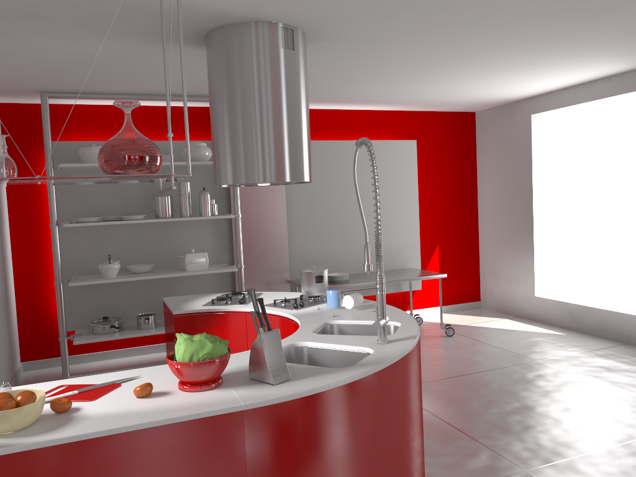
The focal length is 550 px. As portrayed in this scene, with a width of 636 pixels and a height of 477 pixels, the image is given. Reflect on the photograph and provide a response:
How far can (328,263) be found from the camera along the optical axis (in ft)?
20.4

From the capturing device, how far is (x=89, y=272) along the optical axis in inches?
209

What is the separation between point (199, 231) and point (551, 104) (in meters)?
4.05

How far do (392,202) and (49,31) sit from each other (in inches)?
163

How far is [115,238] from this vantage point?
5.38 m

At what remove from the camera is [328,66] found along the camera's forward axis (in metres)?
4.43

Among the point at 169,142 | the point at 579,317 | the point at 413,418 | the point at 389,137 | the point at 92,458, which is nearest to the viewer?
the point at 92,458

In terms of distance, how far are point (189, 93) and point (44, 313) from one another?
2599 mm

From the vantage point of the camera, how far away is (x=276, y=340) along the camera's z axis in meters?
2.01

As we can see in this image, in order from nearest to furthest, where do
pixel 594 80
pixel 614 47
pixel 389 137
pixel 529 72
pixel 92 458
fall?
1. pixel 92 458
2. pixel 614 47
3. pixel 529 72
4. pixel 594 80
5. pixel 389 137

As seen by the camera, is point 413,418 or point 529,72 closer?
point 413,418

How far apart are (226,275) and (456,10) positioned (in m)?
3.57

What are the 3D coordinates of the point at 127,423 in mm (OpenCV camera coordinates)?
(-577, 558, 1663)

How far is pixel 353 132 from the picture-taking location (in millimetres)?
6596

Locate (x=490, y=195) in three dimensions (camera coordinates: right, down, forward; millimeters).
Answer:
(2213, -554, 7071)

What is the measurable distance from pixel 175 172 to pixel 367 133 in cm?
239

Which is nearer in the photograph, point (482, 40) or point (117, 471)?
point (117, 471)

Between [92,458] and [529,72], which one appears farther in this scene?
[529,72]

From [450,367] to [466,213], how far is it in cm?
288

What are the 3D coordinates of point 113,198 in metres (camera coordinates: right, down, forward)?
(-1.99, -0.39, 5.36)

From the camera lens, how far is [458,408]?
3.94 m

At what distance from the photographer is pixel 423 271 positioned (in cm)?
624

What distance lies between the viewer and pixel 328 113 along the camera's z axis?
21.2 ft
